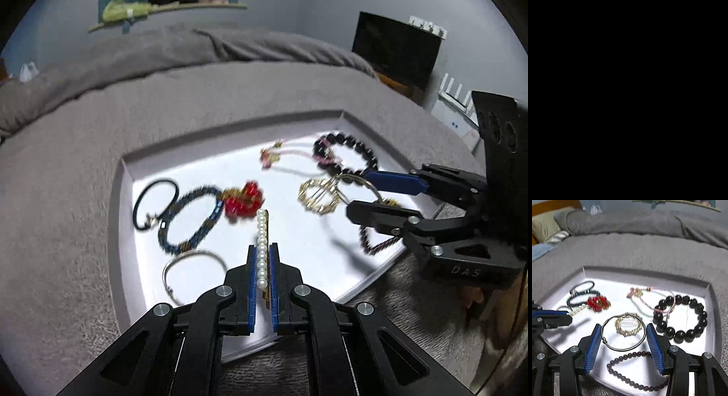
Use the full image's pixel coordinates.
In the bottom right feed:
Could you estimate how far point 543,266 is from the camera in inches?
16.70

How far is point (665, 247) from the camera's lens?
0.412m

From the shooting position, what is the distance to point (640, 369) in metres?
0.116

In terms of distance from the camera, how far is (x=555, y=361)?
0.062m

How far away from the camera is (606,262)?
346mm

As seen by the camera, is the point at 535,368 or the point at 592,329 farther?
the point at 592,329

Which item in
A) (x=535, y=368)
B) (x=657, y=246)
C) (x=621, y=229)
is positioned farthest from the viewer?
(x=621, y=229)

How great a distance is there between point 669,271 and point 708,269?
0.125m

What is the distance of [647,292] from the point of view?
0.218 m

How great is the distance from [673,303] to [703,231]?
545 millimetres

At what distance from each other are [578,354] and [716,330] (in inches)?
5.92

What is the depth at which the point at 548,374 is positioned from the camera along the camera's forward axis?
50mm

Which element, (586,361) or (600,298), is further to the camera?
(600,298)

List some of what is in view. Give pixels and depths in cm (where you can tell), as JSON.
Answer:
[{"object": "tray", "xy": [711, 307], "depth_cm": 14.9}, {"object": "black bead bracelet", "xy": [681, 318]}, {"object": "dark purple bead bracelet", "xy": [636, 371]}, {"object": "clip", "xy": [579, 309]}, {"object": "thin silver ring bangle", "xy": [624, 332]}, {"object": "pink cord bracelet", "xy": [640, 292]}]

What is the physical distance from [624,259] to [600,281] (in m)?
0.122

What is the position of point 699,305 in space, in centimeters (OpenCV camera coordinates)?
(10.9, 1.1, 16.0)

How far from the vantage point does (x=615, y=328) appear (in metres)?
0.165

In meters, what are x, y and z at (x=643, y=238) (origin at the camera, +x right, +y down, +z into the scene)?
(0.068, -0.295, 0.526)
